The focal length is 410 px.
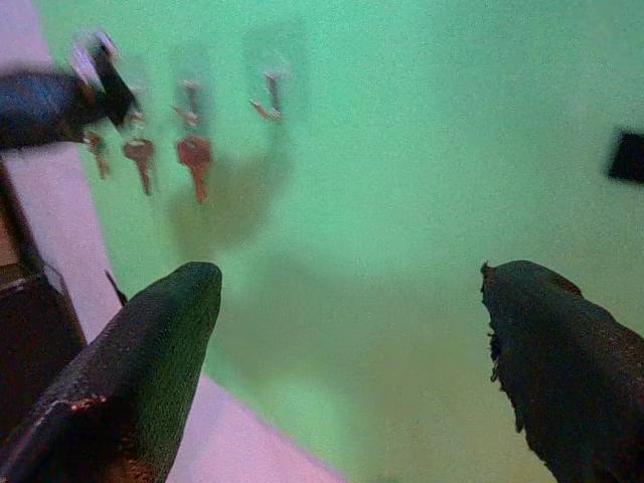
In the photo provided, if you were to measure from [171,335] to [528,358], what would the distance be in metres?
0.07

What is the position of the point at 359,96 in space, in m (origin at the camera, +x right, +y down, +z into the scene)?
(0.019, -0.073, 0.207)

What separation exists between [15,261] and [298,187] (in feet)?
3.00

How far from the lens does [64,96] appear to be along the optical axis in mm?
172

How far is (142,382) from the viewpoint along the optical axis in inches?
2.38

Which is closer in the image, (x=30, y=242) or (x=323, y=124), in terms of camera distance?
(x=323, y=124)

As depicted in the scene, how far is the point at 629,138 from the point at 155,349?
0.538 feet

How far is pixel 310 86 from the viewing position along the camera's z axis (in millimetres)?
225

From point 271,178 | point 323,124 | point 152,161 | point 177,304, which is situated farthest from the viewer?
point 152,161

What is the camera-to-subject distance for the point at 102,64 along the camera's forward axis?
177mm

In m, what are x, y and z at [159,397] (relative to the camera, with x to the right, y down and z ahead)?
(-0.027, 0.026, 0.065)

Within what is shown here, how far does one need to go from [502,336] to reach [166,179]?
12.92 inches

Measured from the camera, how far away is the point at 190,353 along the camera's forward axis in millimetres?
81

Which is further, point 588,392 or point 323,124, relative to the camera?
point 323,124

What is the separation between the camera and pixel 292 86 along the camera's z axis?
0.764ft

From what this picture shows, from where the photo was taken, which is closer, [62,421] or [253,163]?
[62,421]

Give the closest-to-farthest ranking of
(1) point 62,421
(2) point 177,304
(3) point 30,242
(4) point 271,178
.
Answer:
(1) point 62,421 → (2) point 177,304 → (4) point 271,178 → (3) point 30,242

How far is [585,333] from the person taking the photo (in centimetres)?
7.0

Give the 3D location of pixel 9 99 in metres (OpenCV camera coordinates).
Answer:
(-0.132, -0.059, 0.169)

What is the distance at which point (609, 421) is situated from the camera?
61 millimetres

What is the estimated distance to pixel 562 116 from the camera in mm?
152

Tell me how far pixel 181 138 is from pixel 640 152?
0.953 ft
